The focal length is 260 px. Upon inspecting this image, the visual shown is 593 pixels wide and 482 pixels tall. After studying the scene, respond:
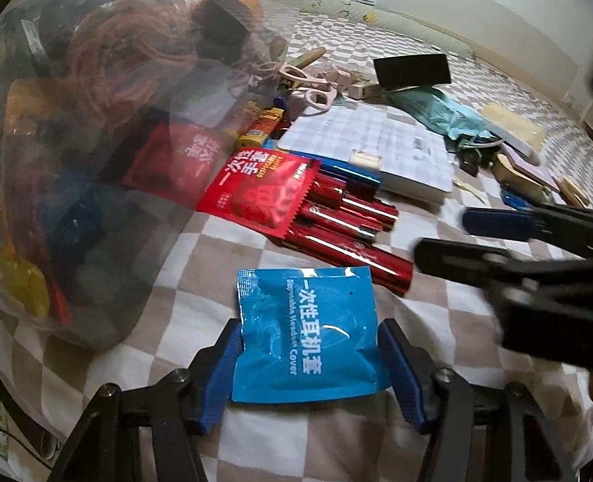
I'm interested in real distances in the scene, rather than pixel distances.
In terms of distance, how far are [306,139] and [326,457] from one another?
0.716 ft

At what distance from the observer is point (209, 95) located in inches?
5.01

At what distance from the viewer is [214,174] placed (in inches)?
6.84

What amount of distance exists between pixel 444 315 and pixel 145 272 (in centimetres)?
17.1

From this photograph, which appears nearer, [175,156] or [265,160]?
[175,156]

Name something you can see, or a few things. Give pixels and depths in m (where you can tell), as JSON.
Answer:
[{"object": "red packet", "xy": [261, 191], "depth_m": 0.164}, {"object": "blue foil packet", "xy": [308, 332], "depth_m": 0.103}, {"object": "white notebook", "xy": [381, 152], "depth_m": 0.200}, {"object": "black box", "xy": [411, 71], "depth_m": 0.266}, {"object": "clear plastic container", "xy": [77, 144]}]

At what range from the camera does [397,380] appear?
0.082 meters

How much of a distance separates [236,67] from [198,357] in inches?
6.64

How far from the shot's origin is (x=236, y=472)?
8.0cm

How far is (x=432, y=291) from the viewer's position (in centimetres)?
14.5

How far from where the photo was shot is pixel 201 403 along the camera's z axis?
64 mm

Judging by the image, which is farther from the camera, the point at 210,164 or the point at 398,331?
the point at 210,164

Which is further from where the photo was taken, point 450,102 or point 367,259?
point 450,102

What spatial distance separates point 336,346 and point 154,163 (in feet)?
0.368

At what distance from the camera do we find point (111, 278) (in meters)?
0.093

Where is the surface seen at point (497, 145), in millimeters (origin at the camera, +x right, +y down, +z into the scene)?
(239, -121, 233)

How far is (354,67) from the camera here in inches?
16.44

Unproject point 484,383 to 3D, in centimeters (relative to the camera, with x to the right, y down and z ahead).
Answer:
(10.8, 8.1, 10.5)
